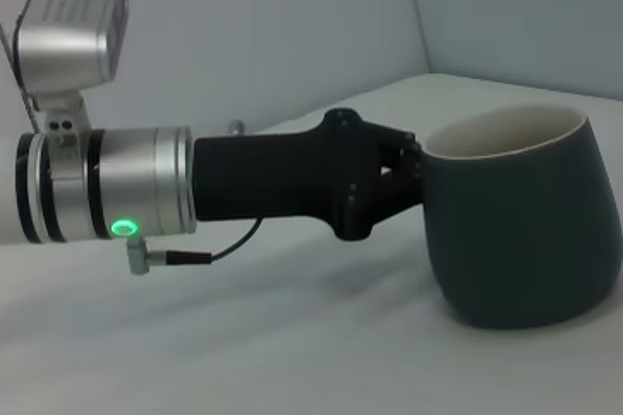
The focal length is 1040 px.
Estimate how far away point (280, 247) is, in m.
0.660
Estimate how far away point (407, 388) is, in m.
0.462
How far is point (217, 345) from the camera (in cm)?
54.6
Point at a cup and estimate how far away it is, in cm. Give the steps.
Location: (522, 228)
Opposite edges: (425, 236), (615, 198)
Span in pixels = sqrt((615 - 425)**2 + (236 - 198)**2) = 194 px
Physical span ~ 9.2 cm
Distance = focal length * physical span / span in pixels = 1040 * 9.2 / 194 = 49.3 cm
